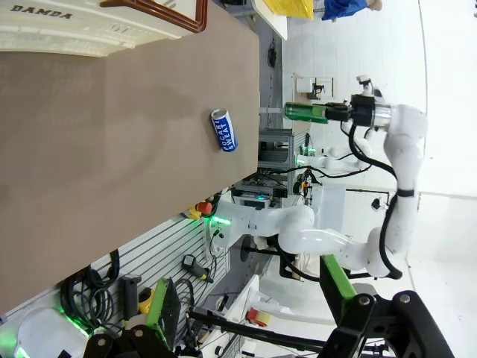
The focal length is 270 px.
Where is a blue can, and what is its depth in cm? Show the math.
Location: (223, 130)
Edges: (215, 133), (232, 128)
Apparent span = √((232 - 215)² + (133 - 128)²) = 18 px
Real span ≈ 5.3 cm
Distance from the camera = focal length × real span / apparent span = 270 × 5.3 / 18 = 79.5 cm
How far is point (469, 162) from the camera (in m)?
3.242
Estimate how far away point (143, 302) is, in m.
0.695
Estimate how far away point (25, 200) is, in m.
0.287
